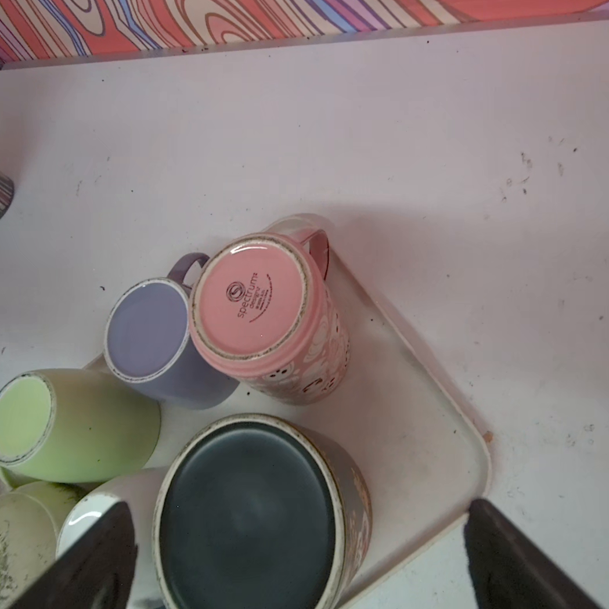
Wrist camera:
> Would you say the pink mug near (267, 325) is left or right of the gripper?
left
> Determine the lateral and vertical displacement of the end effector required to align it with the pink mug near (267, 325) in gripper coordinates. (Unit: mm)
left 12mm, then down 25mm
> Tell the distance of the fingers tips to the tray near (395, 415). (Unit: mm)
about 216mm
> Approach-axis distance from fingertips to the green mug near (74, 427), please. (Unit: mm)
about 143mm
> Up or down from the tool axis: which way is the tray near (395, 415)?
down
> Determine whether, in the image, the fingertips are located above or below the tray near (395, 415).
below
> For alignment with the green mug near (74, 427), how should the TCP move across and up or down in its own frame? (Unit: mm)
left 148mm, then down 107mm
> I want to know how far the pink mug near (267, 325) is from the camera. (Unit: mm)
about 221mm
